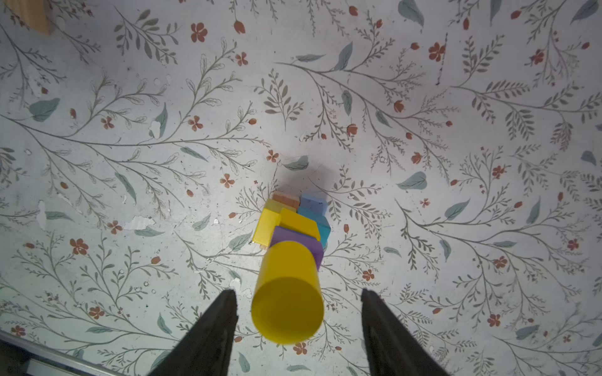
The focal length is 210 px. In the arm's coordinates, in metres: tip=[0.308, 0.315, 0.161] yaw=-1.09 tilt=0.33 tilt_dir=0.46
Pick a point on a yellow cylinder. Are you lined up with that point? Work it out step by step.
Yellow cylinder: at (287, 306)
Where the gripper would land: (296, 302)
Offset right in the picture ≈ -0.004 m
Offset up in the picture ≈ 0.007 m
Picture right, in the arm's axes = (cos(yaw), sin(yaw)) = (cos(-1.09), sin(-1.09)) = (0.462, -0.887)
Picture up, in the arm's axes = (-sin(yaw), cos(yaw)) = (0.887, 0.462)
Move = offset right × picture right + offset up × picture up = -0.004 × (0.462, -0.887) + 0.007 × (0.887, 0.462) = (0.004, 0.007) m
Goal = tip + move = (0.308, 0.315) + (0.004, 0.007) = (0.312, 0.322) m
Length of the move = √(0.004² + 0.007²) = 0.008 m
Lined up (within 0.02 m)? 0.008 < 0.02, so yes
